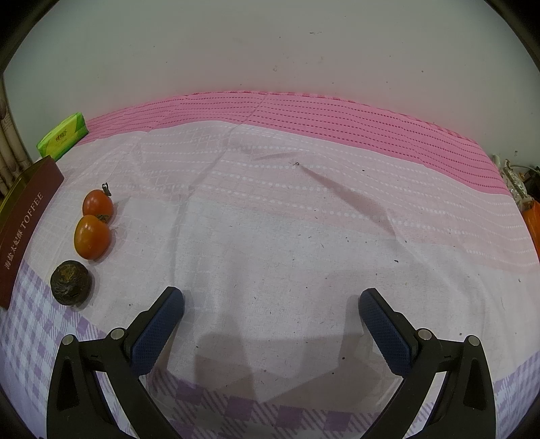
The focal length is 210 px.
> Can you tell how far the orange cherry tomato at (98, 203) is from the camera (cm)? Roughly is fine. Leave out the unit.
13
